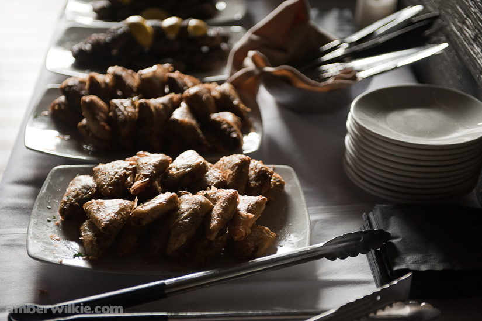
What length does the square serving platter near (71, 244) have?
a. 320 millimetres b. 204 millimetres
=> a
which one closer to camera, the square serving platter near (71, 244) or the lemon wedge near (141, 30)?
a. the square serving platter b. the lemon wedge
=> a
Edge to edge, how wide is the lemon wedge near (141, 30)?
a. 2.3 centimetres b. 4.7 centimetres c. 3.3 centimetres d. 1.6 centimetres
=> c
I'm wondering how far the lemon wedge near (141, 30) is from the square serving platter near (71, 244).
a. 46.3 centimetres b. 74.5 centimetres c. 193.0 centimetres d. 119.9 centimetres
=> a
